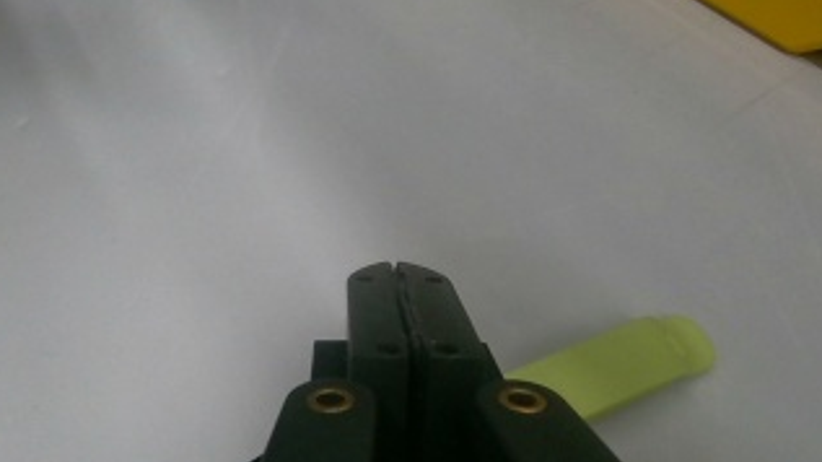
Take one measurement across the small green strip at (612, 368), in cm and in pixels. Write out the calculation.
True size ≈ 1.3 cm
Endpoints: (599, 336), (626, 400)
Size in pixels = sqrt((626 - 599)^2 + (400 - 336)^2) = 69 px
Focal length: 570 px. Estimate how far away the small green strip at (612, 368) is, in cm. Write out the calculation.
Distance = focal length * true size / size in pixels = 570 * 1.3 / 69 = 10.7 cm
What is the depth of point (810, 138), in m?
0.152
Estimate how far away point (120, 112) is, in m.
0.152
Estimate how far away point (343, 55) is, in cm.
16.5
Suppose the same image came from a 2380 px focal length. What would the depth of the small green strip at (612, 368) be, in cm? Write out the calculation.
Distance = focal length * true size / size in pixels = 2380 * 1.3 / 69 = 44.8 cm
